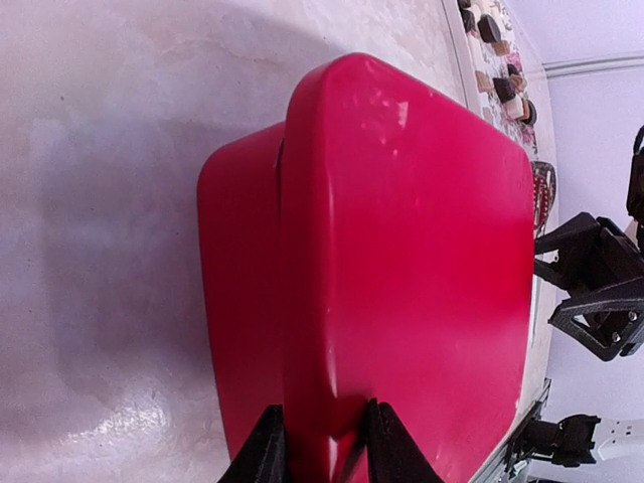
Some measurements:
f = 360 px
Does the end effector need a leftward or rightward shift to align with the red tin lid located at [403, 252]?
Answer:
Right
Is the rounded-square red box located at [236, 302] located at the right of the gripper, in this picture?
Answer:
No
How far must I push the gripper forward so the fingertips line up with the rounded-square red box located at [236, 302]?
Answer:
2.9 cm
How much more must the gripper move forward for its fingers to be level with the red tin lid located at [403, 252]?
Answer:
1.9 cm
How much up or down, in tool terms, separates the jaws' aim from the red tin lid located at [403, 252]?
Answer:
4.4 cm up
